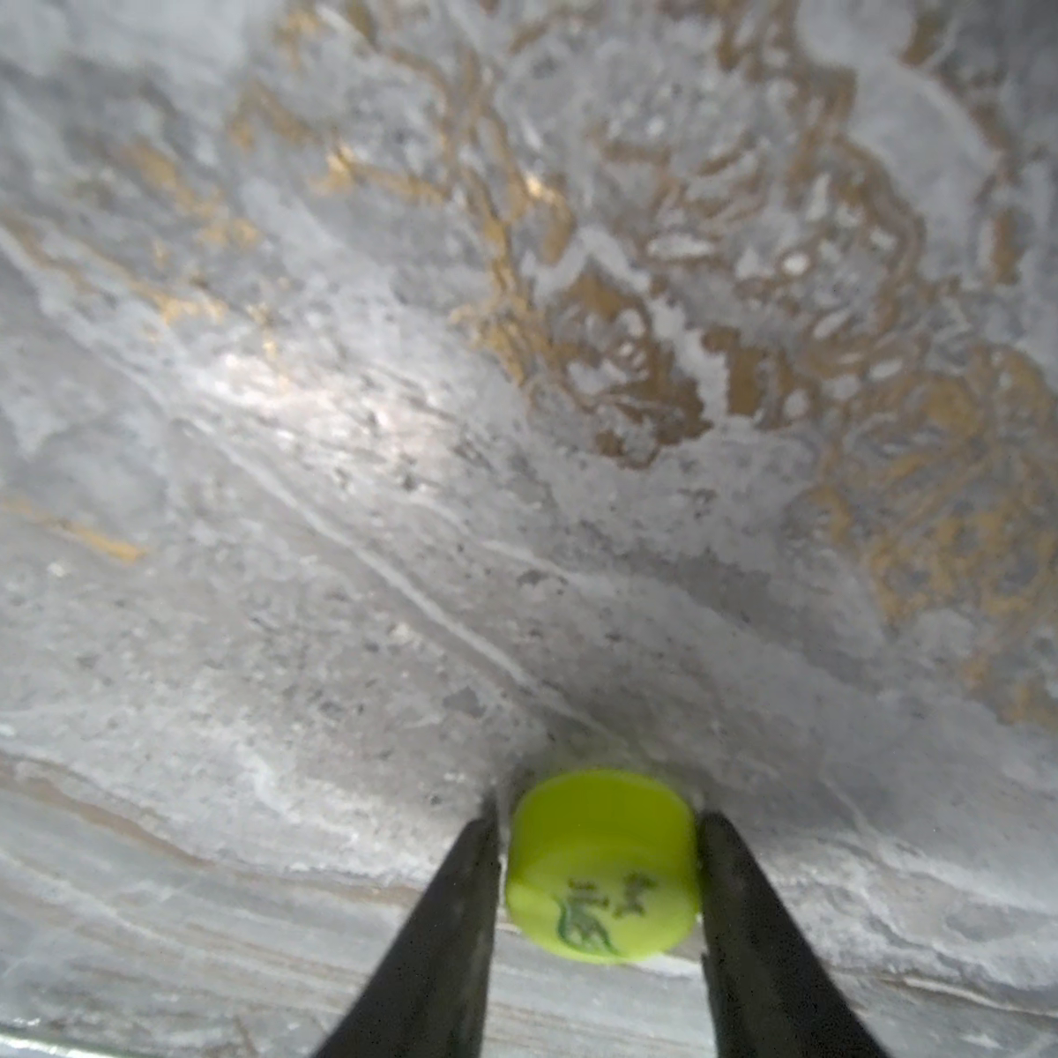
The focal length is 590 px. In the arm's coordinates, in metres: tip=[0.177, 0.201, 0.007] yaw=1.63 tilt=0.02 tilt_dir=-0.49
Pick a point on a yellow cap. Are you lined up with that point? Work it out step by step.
Yellow cap: pixel (601, 879)
Going straight down, the gripper lands at: (605, 856)
Gap right in the image ~ 0.000 m
Gap up in the image ~ 0.010 m, after correcting for the viewing angle (in raw pixels, the point is below the landing spot)
Image right, in the arm's axes = (cos(yaw), sin(yaw)) = (cos(1.63), sin(1.63)) = (-0.059, 0.998)
Image up, in the arm's axes = (-sin(yaw), cos(yaw)) = (-0.998, -0.059)
Move = gap right * image right + gap up * image up = 0.000 * (-0.059, 0.998) + 0.010 * (-0.998, -0.059) = (-0.010, -0.001) m
Goal = tip + move = (0.177, 0.201) + (-0.010, -0.001) = (0.167, 0.200) m
Length of the move = sqrt((-0.010)**2 + (-0.001)**2) = 0.010 m
Lined up (within 0.02 m)? 0.010 < 0.02, so yes
